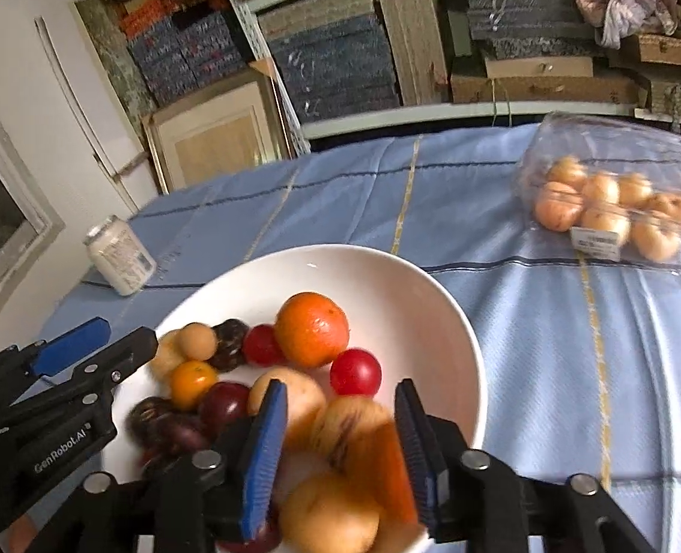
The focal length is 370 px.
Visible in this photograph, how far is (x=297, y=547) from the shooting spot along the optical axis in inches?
5.27

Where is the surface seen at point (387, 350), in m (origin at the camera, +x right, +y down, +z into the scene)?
(0.030, 0.047, 0.232)

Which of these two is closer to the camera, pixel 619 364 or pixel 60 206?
pixel 619 364

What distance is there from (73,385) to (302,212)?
314mm

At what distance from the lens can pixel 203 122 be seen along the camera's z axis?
1.221 meters

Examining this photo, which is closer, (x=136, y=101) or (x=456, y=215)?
(x=456, y=215)

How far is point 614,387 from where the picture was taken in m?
0.164

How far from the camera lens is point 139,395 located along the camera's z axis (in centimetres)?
24.5

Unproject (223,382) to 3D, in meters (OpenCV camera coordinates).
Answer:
(-0.069, 0.061, 0.203)

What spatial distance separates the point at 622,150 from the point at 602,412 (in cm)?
21.6

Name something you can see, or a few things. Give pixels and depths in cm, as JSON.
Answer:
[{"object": "glossy white ceramic bowl", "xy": [442, 313], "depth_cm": 20.9}, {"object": "matt woven blue tablecloth", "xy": [616, 355], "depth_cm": 17.7}, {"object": "bag", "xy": [616, 169], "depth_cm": 24.2}]

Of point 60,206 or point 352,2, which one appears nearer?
point 352,2

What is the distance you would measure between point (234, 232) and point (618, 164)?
0.408 meters

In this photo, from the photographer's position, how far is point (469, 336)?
186 mm

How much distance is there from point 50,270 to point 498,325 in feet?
4.566

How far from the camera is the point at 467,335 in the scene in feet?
0.611

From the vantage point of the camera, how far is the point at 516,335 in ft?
0.703

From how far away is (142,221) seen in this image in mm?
569
